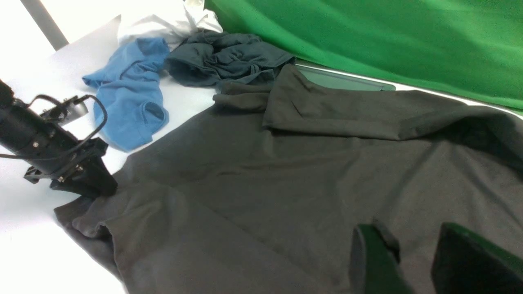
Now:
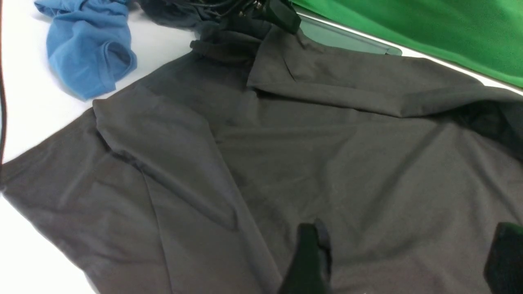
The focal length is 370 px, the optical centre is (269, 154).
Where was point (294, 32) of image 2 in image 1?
[299, 79]
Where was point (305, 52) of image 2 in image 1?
[310, 95]
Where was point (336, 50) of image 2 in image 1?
[337, 91]
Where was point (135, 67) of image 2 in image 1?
[168, 121]
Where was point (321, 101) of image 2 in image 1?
[328, 133]
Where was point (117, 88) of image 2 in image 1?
[153, 139]
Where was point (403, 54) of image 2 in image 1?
[396, 89]
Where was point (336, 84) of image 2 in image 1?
[339, 118]
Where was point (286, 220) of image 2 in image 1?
[304, 233]
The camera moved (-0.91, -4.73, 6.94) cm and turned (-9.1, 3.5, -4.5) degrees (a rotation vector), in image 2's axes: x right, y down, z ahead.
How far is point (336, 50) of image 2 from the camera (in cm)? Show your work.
Same point in image 1: (337, 91)
Lens distortion: small
With the camera's turn undone = (337, 91) rotated by (9.1, -3.5, 4.5) degrees = (323, 34)
Disparity in y = 34 - 50 = -16 px
Pixels from centre = 34 - 154 = -120 px
Depth = (focal length · move down - pixels from centre · move ahead) / disparity = (370 · (-4.73) - (-120) · 6.94) / (-16) = (-1750.1 - (-832.8)) / (-16) = -917.3 / (-16) = 57.3 cm
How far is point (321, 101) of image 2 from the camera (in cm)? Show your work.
Same point in image 1: (328, 133)
Lens distortion: small
With the camera's turn undone = (328, 133) rotated by (9.1, -3.5, 4.5) degrees = (310, 77)
Disparity in y = 77 - 101 = -24 px
Pixels from centre = 77 - 154 = -77 px
Depth = (focal length · move down - pixels from centre · move ahead) / disparity = (370 · (-4.73) - (-77) · 6.94) / (-24) = (-1750.1 - (-534.38)) / (-24) = -1215.72 / (-24) = 50.7 cm
